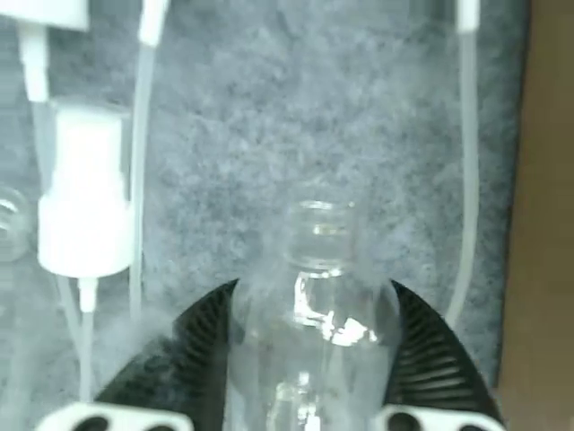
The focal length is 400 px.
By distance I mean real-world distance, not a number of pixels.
> How much is the distance from the spot at pixel [167, 60] to the spot at pixel [521, 65]?
Approximately 88 millimeters.
> Now find how far the spot at pixel [362, 208] is from the spot at pixel [127, 241].
Approximately 66 millimeters.
> Guess how far the spot at pixel [167, 60] is from the lens.
Approximately 101 millimeters.
> From the camera, how far is the spot at pixel [127, 241]?
Approximately 111 millimeters.
> how far is it the spot at pixel [403, 285] to the spot at pixel [456, 91]
Approximately 55 millimeters.
> Checking: how far is the spot at pixel [403, 285] from my camera right now?
Approximately 118 millimeters.
> Report the depth value at the spot at pixel [456, 91].
Approximately 103 millimeters.
